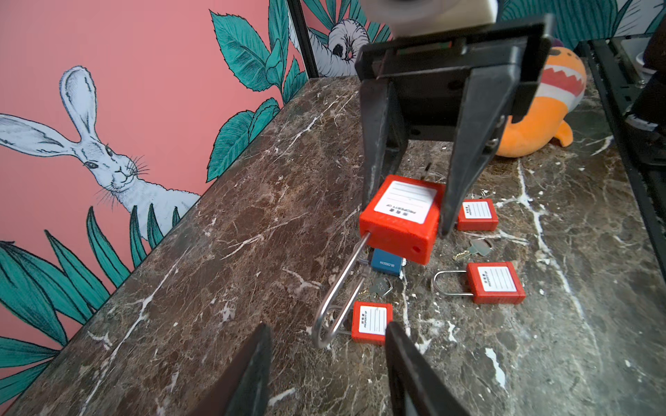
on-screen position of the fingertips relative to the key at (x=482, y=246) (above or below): Below.
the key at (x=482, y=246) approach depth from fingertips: 18 cm.
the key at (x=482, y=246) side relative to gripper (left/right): Right.
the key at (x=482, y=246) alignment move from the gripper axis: Right 21 cm, down 10 cm.
